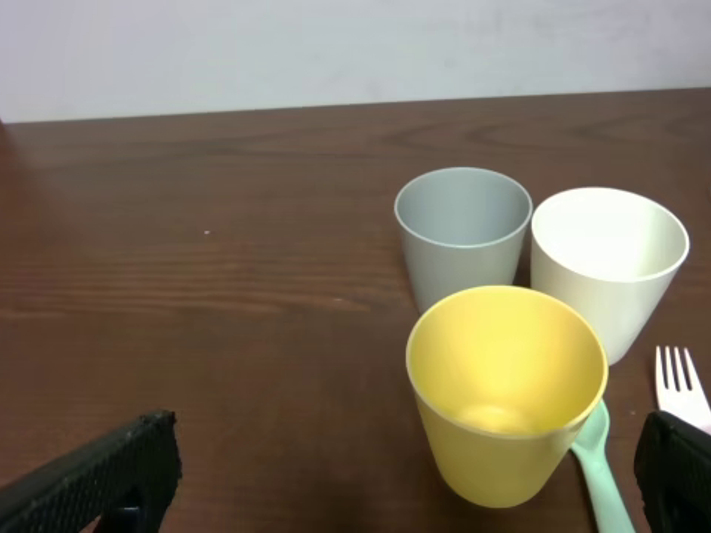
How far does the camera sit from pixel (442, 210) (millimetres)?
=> Approx. 306 mm.
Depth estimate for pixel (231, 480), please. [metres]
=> Approx. 0.248 m.
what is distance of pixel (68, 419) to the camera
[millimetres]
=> Approx. 290 mm.
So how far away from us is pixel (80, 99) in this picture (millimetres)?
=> Approx. 627 mm.
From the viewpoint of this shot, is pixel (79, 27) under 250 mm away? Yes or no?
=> No.
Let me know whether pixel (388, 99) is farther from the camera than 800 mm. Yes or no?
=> No.
